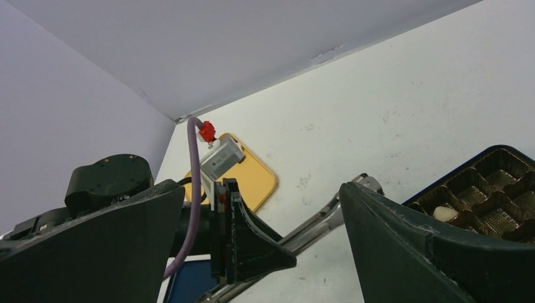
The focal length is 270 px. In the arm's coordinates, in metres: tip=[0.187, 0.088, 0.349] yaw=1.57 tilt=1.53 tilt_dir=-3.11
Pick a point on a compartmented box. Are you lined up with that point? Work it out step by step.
Compartmented box: pixel (487, 189)
Where the gripper would land if it went straight down: (404, 288)
Gap right in the picture: about 0.144 m
Gap up in the picture: about 0.107 m
Picture right, in the arm's axes = (cos(yaw), sin(yaw)) = (cos(1.57), sin(1.57)) = (0.001, 1.000)
Picture up, in the arm's axes = (-sin(yaw), cos(yaw)) = (-1.000, 0.001)
Move = gap right * picture right + gap up * picture up = 0.144 * (0.001, 1.000) + 0.107 * (-1.000, 0.001) = (-0.107, 0.144) m
Goal = tip + move = (0.187, 0.088) + (-0.107, 0.144) = (0.080, 0.232) m
Length of the move = sqrt((-0.107)^2 + 0.144^2) = 0.179 m
Lined up (within 0.02 m)? 0.179 >= 0.02, so no
